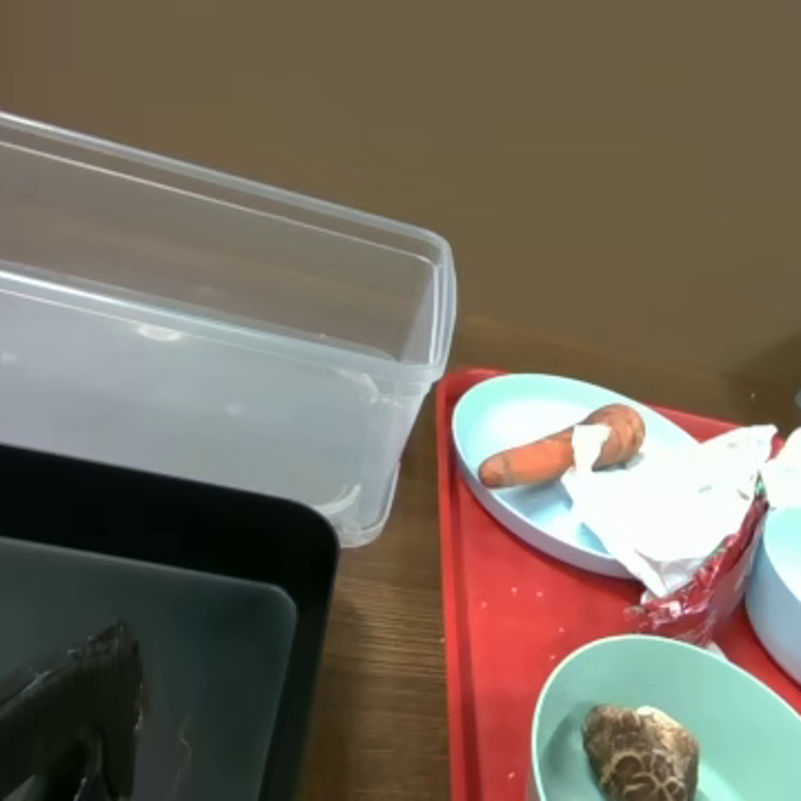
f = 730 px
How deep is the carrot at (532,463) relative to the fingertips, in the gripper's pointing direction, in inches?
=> Still 10.2 in.
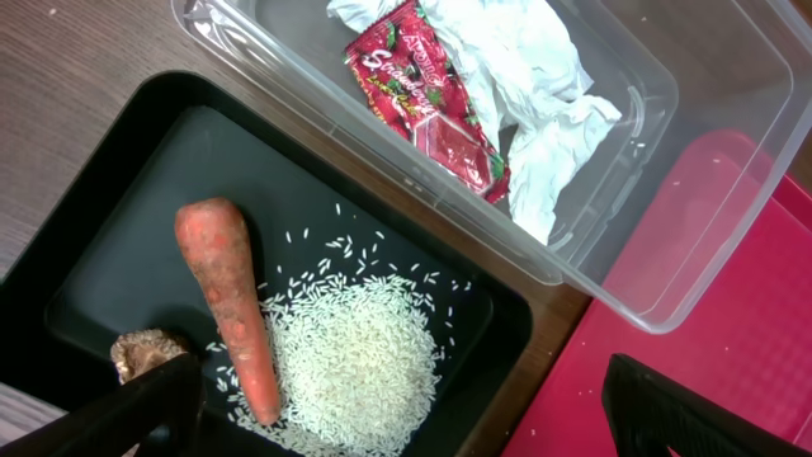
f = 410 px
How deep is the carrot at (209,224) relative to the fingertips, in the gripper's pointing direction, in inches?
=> Still 5.2 in.
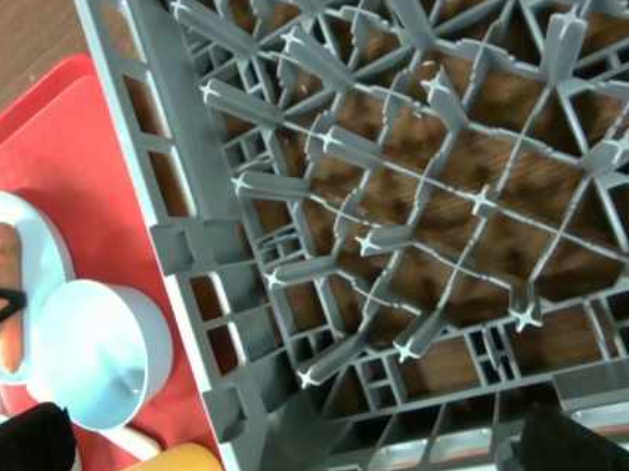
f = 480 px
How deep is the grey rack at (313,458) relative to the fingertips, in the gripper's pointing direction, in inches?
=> Still 5.0 in.
